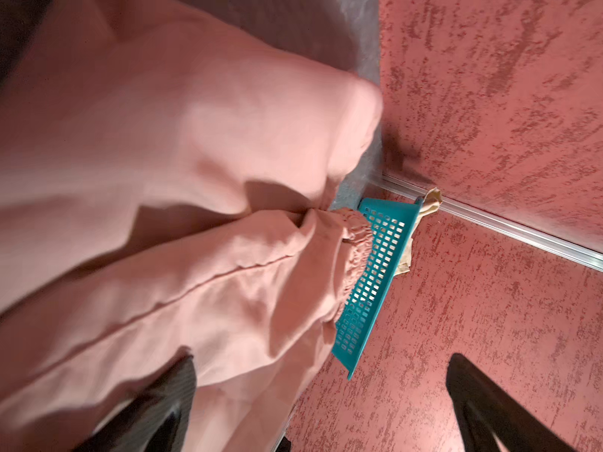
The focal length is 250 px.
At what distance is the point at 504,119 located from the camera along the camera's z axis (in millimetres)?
305

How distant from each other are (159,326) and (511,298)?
87.7 cm

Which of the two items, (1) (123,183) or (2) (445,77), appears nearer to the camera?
(1) (123,183)

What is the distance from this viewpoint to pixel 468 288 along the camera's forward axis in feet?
2.296

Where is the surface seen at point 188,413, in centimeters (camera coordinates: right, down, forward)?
(-3.9, 6.2, 9.4)

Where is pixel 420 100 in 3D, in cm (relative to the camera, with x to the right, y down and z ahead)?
(17.2, -17.0, 35.3)

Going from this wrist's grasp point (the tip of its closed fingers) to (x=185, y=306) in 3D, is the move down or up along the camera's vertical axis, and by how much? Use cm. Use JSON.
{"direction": "up", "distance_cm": 2.7}

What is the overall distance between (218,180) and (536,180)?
52.9 cm

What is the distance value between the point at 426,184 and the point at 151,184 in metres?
0.739

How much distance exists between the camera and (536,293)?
0.647m

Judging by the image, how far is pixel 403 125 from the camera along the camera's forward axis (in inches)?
17.28

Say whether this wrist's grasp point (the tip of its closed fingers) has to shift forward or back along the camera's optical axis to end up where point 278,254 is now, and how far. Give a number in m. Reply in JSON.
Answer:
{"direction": "forward", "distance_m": 0.023}

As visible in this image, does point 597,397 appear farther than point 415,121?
Yes

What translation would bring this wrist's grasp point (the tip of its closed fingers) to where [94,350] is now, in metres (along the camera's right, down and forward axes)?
(-0.055, -0.023, -0.030)

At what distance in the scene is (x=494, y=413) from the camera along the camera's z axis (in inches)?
2.59

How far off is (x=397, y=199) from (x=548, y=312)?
49.1 cm

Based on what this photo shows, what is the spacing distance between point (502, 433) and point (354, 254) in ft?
0.486

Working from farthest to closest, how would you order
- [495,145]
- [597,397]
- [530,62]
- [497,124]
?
[597,397]
[495,145]
[497,124]
[530,62]

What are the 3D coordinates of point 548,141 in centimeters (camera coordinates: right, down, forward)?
(32.0, -10.2, 30.2)

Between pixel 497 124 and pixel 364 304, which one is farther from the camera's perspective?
pixel 364 304

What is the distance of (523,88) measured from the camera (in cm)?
25.0

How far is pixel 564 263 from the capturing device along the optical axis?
63.4 cm

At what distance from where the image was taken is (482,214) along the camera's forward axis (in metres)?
0.682

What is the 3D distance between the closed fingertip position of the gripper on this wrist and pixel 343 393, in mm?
819

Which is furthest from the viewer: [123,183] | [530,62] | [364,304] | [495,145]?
[364,304]

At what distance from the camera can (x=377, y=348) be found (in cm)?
76.0

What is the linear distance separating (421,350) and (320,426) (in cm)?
38.6
